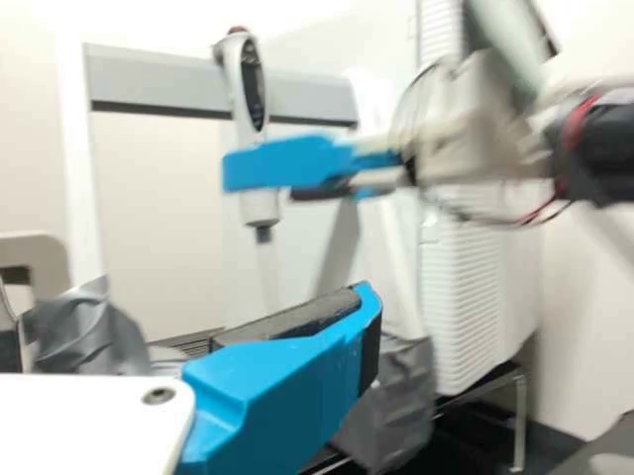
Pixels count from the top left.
more remote of the pipette @ (248, 119) and pixel (14, 204): pixel (14, 204)
pixel (52, 286) distance from viewpoint: 287 millimeters
farther one between pixel (205, 256) and pixel (407, 313): pixel (205, 256)
depth to pixel (155, 28): 932 millimeters
pixel (457, 223) observed depth: 459 millimeters
pixel (145, 256) camera range: 916 millimeters
pixel (52, 286)–the pipette @ (248, 119) distance: 178 millimeters
pixel (145, 256) / pixel (407, 313) distance: 669 millimeters
